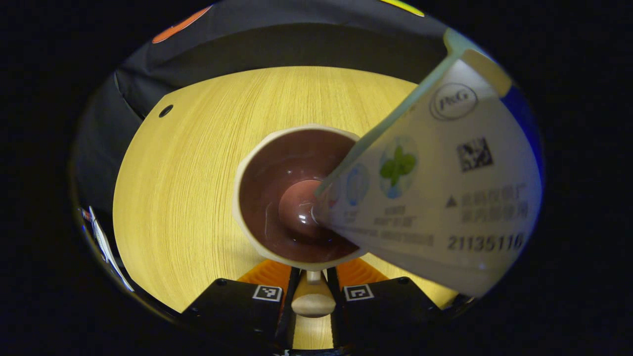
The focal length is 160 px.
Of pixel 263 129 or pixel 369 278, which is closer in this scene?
pixel 369 278

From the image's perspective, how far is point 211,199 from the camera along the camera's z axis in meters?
0.233

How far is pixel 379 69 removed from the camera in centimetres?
31.1

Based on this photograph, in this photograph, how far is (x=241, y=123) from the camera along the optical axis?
0.281m

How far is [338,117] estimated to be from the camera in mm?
294

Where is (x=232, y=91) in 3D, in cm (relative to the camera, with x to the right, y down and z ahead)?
(-21.7, -27.0, 31.0)

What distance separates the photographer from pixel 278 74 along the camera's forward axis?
1.071ft

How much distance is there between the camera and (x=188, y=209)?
22.3 cm

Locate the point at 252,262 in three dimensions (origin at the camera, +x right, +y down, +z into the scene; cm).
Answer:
(-9.9, 14.6, 20.8)

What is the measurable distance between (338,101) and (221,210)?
0.344 meters

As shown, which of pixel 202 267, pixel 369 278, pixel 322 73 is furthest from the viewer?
pixel 322 73

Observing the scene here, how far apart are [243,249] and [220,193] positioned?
0.114m

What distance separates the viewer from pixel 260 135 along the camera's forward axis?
27.6cm

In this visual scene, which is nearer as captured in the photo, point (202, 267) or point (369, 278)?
point (369, 278)

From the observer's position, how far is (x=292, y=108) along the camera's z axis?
29.8 centimetres

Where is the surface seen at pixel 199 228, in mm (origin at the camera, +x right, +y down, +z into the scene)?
(-207, 95, 215)

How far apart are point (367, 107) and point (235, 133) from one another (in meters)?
0.294

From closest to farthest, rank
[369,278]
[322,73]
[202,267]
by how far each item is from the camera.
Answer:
1. [369,278]
2. [202,267]
3. [322,73]

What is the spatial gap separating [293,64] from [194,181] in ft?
1.271

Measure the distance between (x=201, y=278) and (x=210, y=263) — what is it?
55 millimetres

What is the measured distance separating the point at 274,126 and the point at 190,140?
0.678ft

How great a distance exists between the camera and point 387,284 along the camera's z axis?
0.210 ft

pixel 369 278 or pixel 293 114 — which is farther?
pixel 293 114
